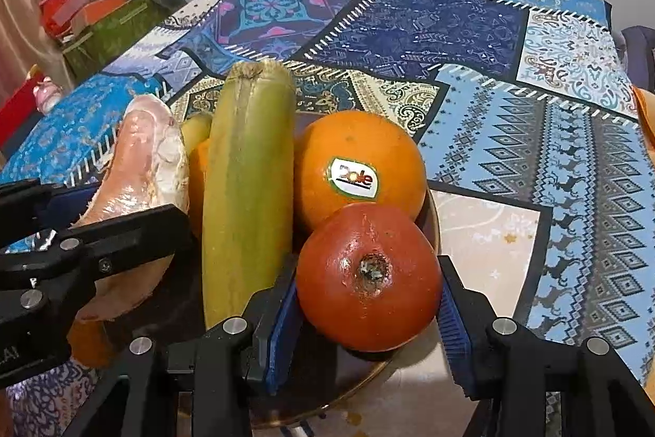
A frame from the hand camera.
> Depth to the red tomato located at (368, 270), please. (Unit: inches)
3.5 in.
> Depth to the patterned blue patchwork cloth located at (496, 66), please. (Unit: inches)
10.5 in.
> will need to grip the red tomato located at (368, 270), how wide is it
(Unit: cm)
4.3 cm.
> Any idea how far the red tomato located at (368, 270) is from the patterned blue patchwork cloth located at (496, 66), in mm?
252 mm.
